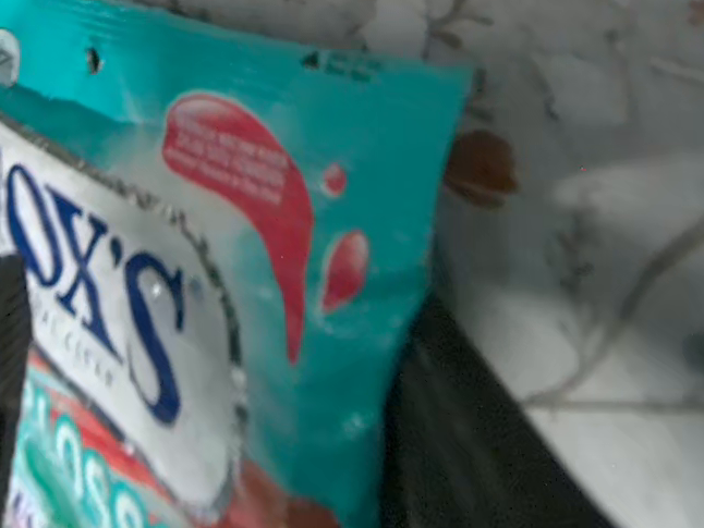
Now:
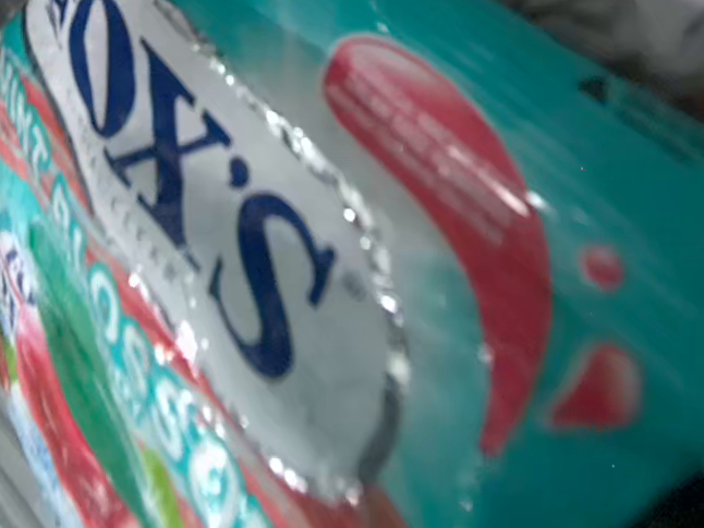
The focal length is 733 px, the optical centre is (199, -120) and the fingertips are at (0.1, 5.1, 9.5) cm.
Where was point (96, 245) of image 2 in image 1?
[59, 398]
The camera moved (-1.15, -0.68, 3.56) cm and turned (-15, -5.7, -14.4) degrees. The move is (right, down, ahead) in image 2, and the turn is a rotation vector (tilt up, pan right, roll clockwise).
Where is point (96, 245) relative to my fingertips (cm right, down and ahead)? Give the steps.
Match in image 1: (59, 398)
Lens distortion: small, but non-square pixels can throw off triangulation
Estimated depth ≈ 12.3 cm
Right of the camera ≈ -1.7 cm
Down from the camera ≈ 5.7 cm
Offset = (right, down, depth) − fingertips = (-1.7, 5.7, 12.3) − (0.1, 5.1, 9.5) = (-1.8, 0.6, 2.8) cm
Between the fingers? no
